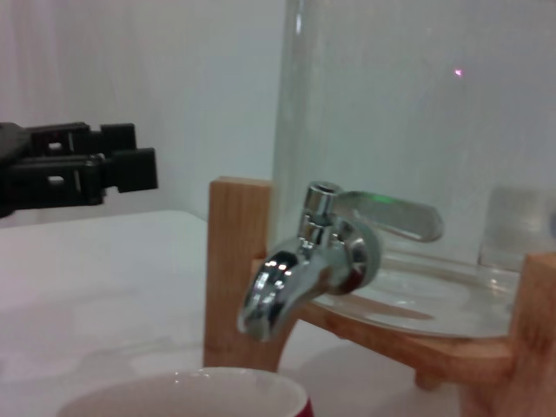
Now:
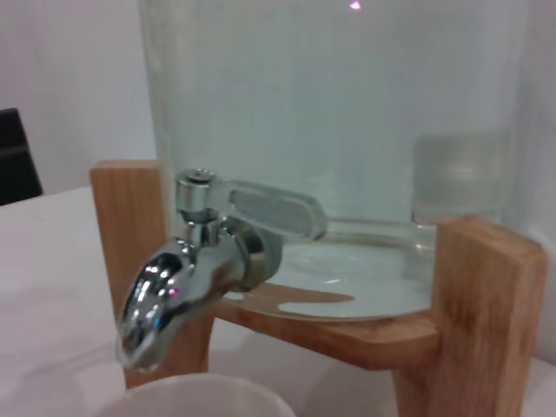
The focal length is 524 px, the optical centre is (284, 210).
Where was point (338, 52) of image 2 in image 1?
[443, 102]
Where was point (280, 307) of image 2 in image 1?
[366, 315]
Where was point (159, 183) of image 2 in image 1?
[264, 199]
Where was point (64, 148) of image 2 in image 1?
hidden
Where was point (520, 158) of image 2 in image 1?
out of view
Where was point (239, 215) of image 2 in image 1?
[361, 219]
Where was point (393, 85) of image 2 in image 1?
[487, 136]
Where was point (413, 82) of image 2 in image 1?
[505, 136]
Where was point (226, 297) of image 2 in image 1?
[318, 301]
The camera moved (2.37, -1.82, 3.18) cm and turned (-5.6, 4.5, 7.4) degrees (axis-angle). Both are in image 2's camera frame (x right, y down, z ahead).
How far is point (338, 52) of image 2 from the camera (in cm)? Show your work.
Match in image 1: (443, 102)
Lens distortion: small
With the camera's turn undone = (443, 102) rotated by (5.6, -4.5, -7.4) degrees = (384, 33)
Shift in x = 384 - 338 = 46 px
Pixels from centre = 384 - 284 = 100 px
Depth = (focal length · move right - pixels from centre · move ahead) / shift = (524 · 2.37 - 100 · 3.18) / 46 = (1241.88 - 318) / 46 = 923.88 / 46 = 20.1 cm
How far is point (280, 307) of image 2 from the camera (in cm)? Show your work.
Match in image 1: (366, 315)
Lens distortion: small
With the camera's turn undone = (366, 315) rotated by (5.6, -4.5, -7.4) degrees = (333, 253)
Shift in y = 253 - 307 = -54 px
Pixels from centre = 253 - 210 = 43 px
Depth = (focal length · move down - pixels from centre · move ahead) / shift = (524 · (-1.82) - 43 · 3.18) / (-54) = (-953.68 - 136.74) / (-54) = -1090.42 / (-54) = 20.2 cm
